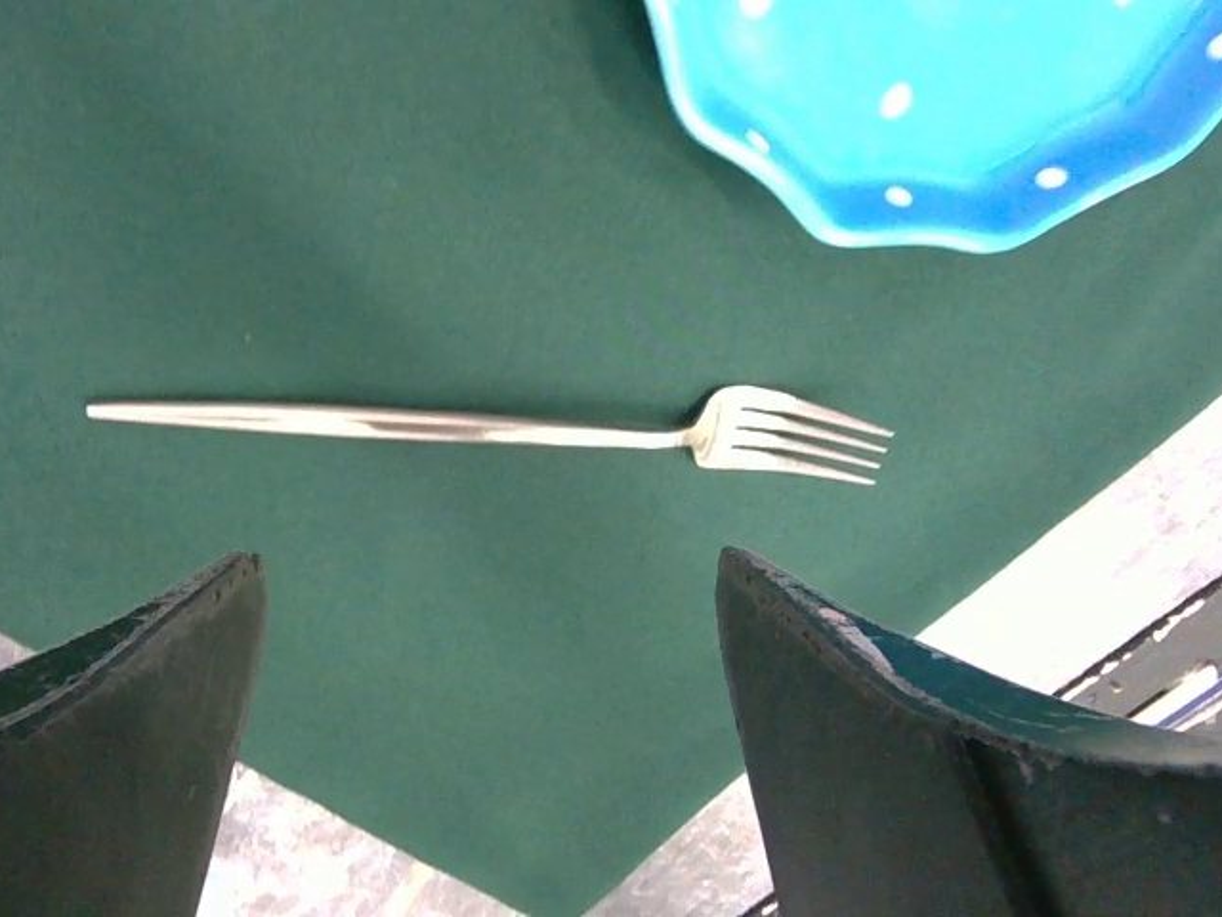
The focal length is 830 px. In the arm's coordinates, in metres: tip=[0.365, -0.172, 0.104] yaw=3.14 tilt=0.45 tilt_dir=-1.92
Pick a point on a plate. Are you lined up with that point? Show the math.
Plate: at (938, 123)
Spot straight below the gripper: (437, 386)
Offset right in the picture ≈ 0.132 m
Offset up in the picture ≈ 0.066 m
Picture right, in the arm's axes = (cos(yaw), sin(yaw)) = (cos(3.14), sin(3.14)) = (-1.000, 0.002)
Picture up, in the arm's axes = (-sin(yaw), cos(yaw)) = (-0.002, -1.000)
Move = offset right × picture right + offset up × picture up = 0.132 × (-1.000, 0.002) + 0.066 × (-0.002, -1.000) = (-0.132, -0.066) m
New position = tip + move = (0.365, -0.172) + (-0.132, -0.066) = (0.233, -0.238) m
Length of the move = √((-0.132)² + (-0.066)²) = 0.148 m
Lined up (within 0.02 m)? 0.148 ≥ 0.02, so no
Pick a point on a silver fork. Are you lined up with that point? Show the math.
Silver fork: at (751, 434)
Spot straight below the gripper: (437, 386)
Offset right in the picture ≈ 0.096 m
Offset up in the picture ≈ -0.023 m
Picture right, in the arm's axes = (cos(yaw), sin(yaw)) = (cos(3.14), sin(3.14)) = (-1.000, 0.002)
Picture up, in the arm's axes = (-sin(yaw), cos(yaw)) = (-0.002, -1.000)
Move = offset right × picture right + offset up × picture up = 0.096 × (-1.000, 0.002) + (-0.023) × (-0.002, -1.000) = (-0.096, 0.023) m
New position = tip + move = (0.365, -0.172) + (-0.096, 0.023) = (0.269, -0.149) m
Length of the move = √((-0.096)² + 0.023²) = 0.099 m
Lined up (within 0.02 m)? 0.099 ≥ 0.02, so no
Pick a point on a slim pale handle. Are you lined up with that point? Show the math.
Slim pale handle: at (239, 415)
Spot straight below the gripper: (437, 386)
Offset right in the picture ≈ -0.053 m
Offset up in the picture ≈ -0.003 m
Picture right, in the arm's axes = (cos(yaw), sin(yaw)) = (cos(3.14), sin(3.14)) = (-1.000, 0.002)
Picture up, in the arm's axes = (-sin(yaw), cos(yaw)) = (-0.002, -1.000)
Move = offset right × picture right + offset up × picture up = -0.053 × (-1.000, 0.002) + (-0.003) × (-0.002, -1.000) = (0.053, 0.003) m
New position = tip + move = (0.365, -0.172) + (0.053, 0.003) = (0.418, -0.169) m
Length of the move = √(0.053² + 0.003²) = 0.053 m
Lined up (within 0.02 m)? 0.053 ≥ 0.02, so no
